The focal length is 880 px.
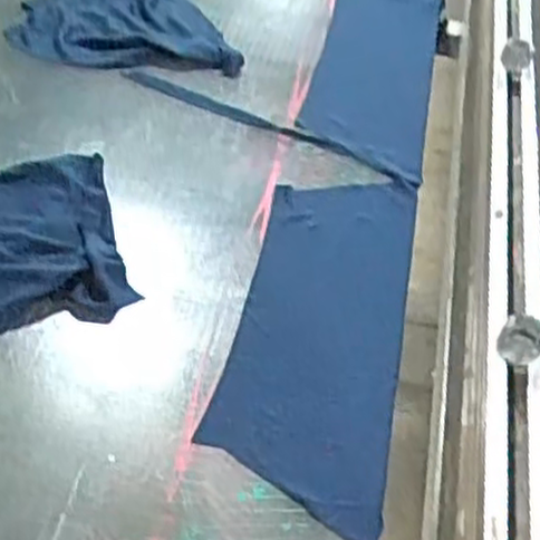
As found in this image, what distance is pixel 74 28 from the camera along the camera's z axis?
1041 millimetres

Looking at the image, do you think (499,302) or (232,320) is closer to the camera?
(232,320)

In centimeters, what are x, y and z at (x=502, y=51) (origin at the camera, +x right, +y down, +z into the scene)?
(27.8, -26.1, 108.7)

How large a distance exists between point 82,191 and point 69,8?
0.325 m

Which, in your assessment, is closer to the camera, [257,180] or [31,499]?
[31,499]

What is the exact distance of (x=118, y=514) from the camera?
0.618 meters

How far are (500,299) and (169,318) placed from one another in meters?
0.329

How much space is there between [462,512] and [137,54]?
2.114ft

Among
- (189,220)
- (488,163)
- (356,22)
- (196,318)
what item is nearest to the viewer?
(196,318)

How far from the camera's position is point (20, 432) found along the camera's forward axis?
65.8 centimetres

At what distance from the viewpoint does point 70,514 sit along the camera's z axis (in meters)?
0.614

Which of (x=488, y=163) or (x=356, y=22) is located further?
(x=356, y=22)

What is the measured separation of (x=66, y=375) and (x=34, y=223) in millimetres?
174

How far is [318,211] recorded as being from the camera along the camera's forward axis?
2.949 feet

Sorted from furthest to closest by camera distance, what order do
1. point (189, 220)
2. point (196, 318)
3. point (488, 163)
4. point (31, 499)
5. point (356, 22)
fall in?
1. point (356, 22)
2. point (488, 163)
3. point (189, 220)
4. point (196, 318)
5. point (31, 499)

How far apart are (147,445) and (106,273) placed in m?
0.179

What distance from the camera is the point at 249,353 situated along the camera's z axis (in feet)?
2.479

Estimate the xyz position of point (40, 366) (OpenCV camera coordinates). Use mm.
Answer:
(-187, 79, 704)

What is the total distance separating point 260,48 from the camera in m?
1.081

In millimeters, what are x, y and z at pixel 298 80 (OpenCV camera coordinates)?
(32, -216, 1024)

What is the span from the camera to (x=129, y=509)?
623mm

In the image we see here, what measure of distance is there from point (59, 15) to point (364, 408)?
2.049 ft

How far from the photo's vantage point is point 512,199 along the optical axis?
925mm
